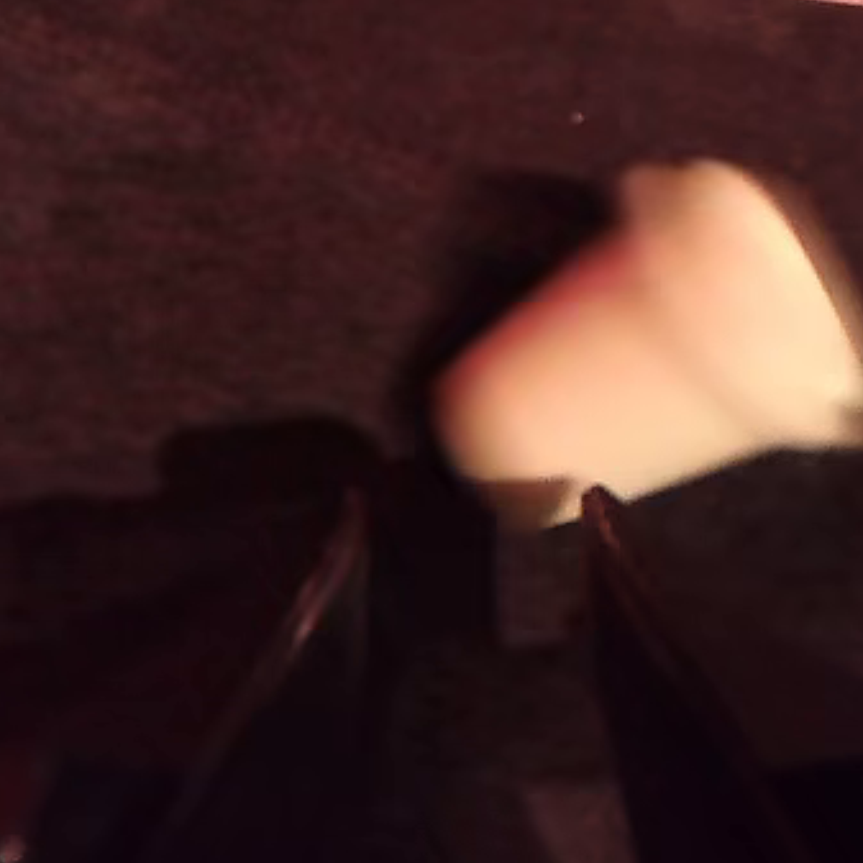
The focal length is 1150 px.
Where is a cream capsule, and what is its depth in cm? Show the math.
Pixel: (672, 341)
Opposite edges: (617, 216), (685, 481)
Span in pixels = sqrt((685 - 617)^2 + (481 - 216)^2) = 274 px
True span ≈ 3.9 cm
Depth = focal length * true span / span in pixels = 1150 * 3.9 / 274 = 16.4 cm
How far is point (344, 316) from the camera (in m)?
0.152
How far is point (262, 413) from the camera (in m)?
0.145
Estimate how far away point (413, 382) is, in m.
0.150
